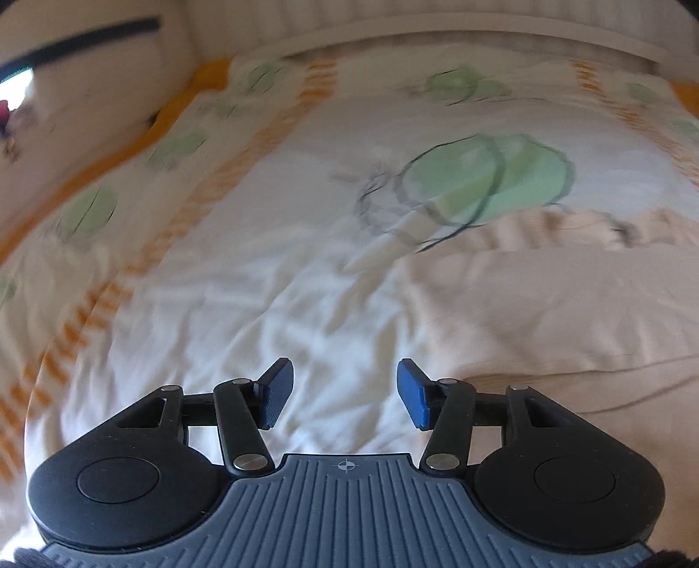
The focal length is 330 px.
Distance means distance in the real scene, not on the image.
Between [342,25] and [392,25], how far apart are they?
0.157 meters

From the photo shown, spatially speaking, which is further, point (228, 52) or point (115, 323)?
point (228, 52)

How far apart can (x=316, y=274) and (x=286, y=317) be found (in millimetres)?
48

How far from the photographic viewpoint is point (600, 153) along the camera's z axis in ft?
1.075

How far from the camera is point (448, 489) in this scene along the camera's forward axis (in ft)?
0.170

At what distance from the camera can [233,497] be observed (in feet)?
0.163

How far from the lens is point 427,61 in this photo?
716mm

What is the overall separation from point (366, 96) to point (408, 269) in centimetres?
67.1

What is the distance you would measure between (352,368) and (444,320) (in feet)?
0.210

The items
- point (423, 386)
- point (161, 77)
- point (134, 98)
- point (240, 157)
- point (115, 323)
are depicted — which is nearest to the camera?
point (423, 386)

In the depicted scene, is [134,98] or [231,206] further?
[134,98]

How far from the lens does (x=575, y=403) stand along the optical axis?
5.43 inches

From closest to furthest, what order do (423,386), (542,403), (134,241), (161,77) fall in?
(542,403)
(423,386)
(134,241)
(161,77)

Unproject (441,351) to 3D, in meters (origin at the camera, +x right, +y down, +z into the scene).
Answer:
(0.055, 0.034, 0.177)

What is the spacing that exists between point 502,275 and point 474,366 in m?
0.094

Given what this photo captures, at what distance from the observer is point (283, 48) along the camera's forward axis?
0.841 metres

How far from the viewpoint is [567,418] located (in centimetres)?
6.9

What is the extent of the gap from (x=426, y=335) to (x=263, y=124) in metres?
0.681

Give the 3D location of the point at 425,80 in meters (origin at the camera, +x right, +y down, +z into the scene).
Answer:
(0.213, -0.562, 0.718)

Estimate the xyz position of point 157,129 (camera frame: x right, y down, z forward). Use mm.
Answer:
(-518, -447, 709)

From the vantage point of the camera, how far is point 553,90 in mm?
583

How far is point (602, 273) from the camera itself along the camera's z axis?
0.190 meters

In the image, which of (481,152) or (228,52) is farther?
(228,52)
